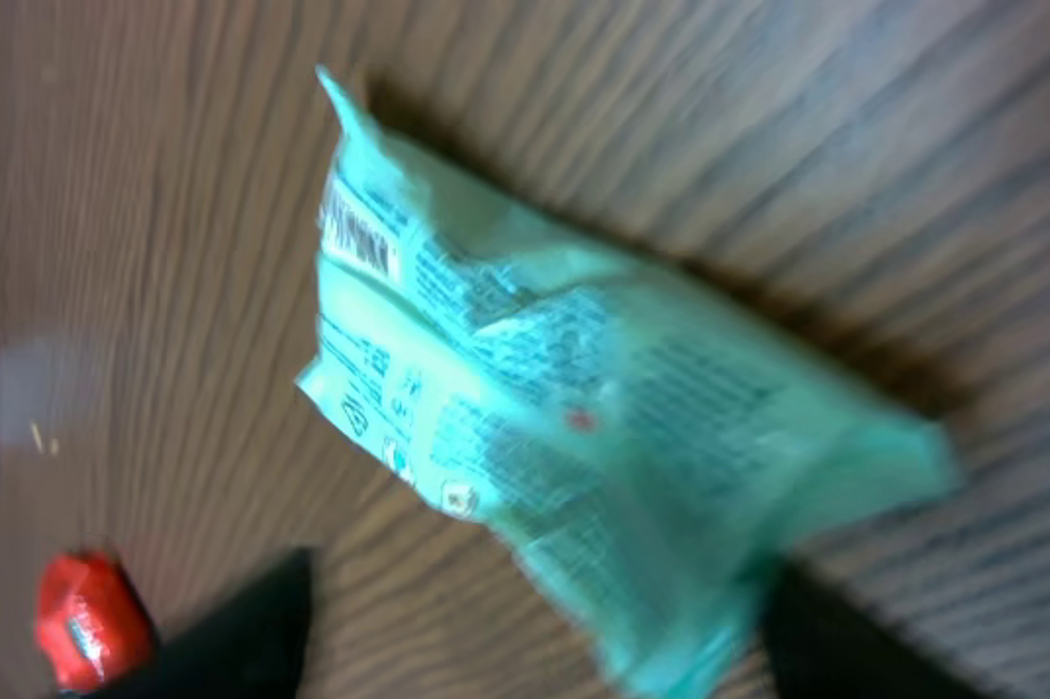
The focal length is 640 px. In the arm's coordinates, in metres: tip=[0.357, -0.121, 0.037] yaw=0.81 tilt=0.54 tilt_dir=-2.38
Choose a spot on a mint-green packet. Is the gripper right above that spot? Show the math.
Mint-green packet: at (596, 414)
Where the gripper would land: (594, 513)
Error right in the image ≈ -0.001 m
Error up in the image ≈ 0.018 m
Image right, in the arm's axes = (cos(yaw), sin(yaw)) = (cos(0.81), sin(0.81)) = (0.689, 0.724)
Image up, in the arm's axes = (-sin(yaw), cos(yaw)) = (-0.724, 0.689)
Move = error right * image right + error up * image up = -0.001 * (0.689, 0.724) + 0.018 * (-0.724, 0.689) = (-0.014, 0.012) m
Target = tip + move = (0.357, -0.121) + (-0.014, 0.012) = (0.343, -0.109) m
Length of the move = sqrt((-0.014)^2 + 0.012^2) = 0.018 m
Lined up (within 0.02 m)? 0.018 < 0.02, so yes
